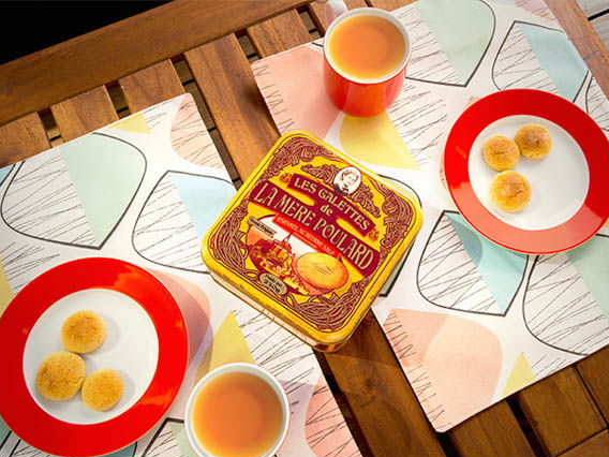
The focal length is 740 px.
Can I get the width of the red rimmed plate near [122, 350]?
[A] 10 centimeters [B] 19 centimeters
B

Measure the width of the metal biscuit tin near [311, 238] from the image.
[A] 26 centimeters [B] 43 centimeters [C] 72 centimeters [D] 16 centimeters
D

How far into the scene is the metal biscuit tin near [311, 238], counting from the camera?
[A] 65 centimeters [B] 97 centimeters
A

